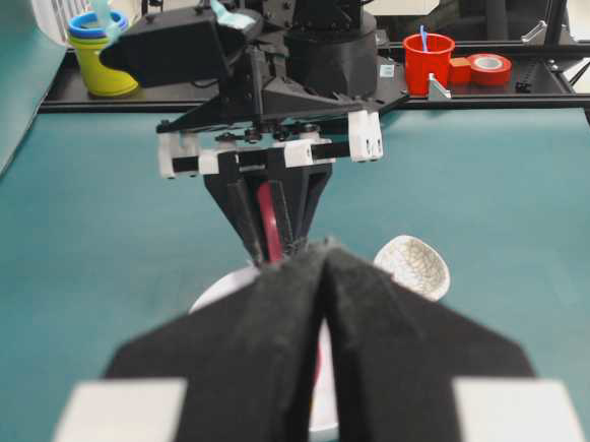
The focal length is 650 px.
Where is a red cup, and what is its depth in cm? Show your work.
Position in the image: (428, 59)
Opposite edges: (405, 64), (449, 64)
Size in the image = 449 - 405 = 44 px
Physical size: about 5.8 cm
Distance = focal length * physical size / size in the image = 650 * 5.8 / 44 = 85.7 cm
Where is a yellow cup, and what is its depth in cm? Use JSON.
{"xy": [89, 74], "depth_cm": 87.0}
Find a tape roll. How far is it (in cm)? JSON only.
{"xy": [487, 67], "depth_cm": 93.6}
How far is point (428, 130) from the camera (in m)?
0.801
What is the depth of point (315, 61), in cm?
75.2
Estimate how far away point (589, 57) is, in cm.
100.4
